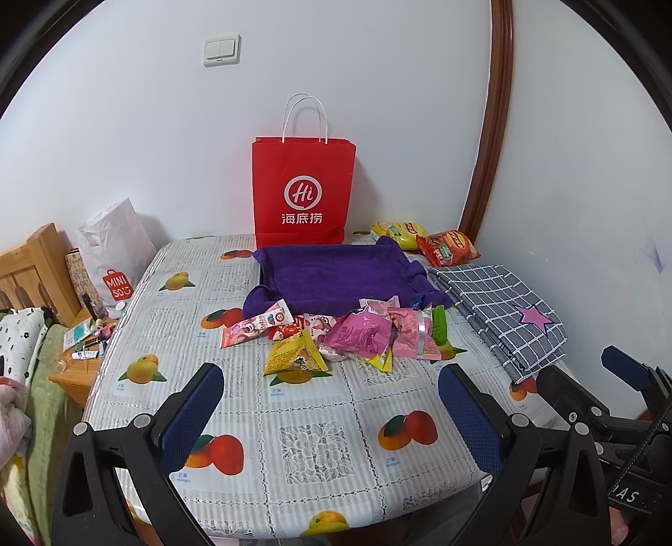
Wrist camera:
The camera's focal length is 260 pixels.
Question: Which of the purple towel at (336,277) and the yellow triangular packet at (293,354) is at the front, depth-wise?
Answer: the yellow triangular packet

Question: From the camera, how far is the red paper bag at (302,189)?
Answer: 54cm

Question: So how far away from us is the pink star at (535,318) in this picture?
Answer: 44cm

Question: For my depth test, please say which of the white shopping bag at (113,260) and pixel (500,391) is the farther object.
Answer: the white shopping bag at (113,260)

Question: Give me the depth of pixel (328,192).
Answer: 56cm

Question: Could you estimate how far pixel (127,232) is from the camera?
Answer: 48cm

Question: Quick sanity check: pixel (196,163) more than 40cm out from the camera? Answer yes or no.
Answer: yes

